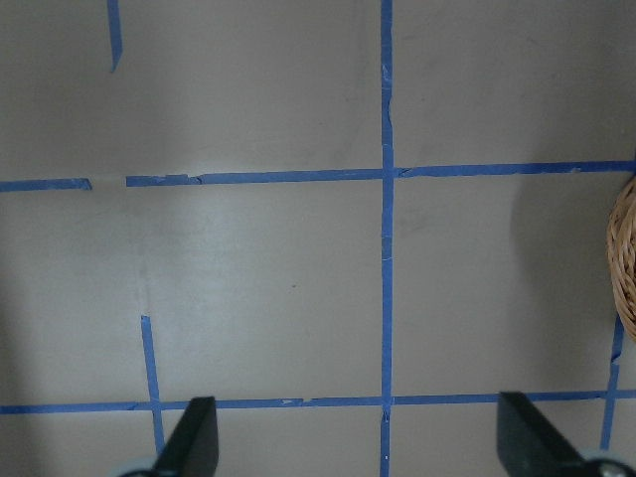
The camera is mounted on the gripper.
lens-to-point 387,236 distance:
45.0 centimeters
point-to-point distance point 387,236–point 574,103:
21.1 centimeters
measured depth of point 12,270:
45.9 centimeters
depth of point 299,331:
47.2 centimeters
3D distance between point 299,331 and point 537,152:
28.9 centimeters
